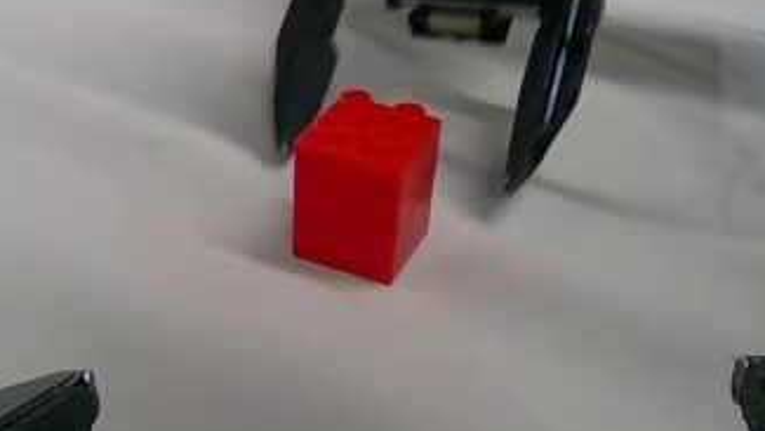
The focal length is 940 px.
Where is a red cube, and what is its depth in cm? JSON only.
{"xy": [366, 161], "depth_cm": 23.1}
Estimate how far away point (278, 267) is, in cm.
25.8
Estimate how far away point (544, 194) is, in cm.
29.6
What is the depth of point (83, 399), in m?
0.097
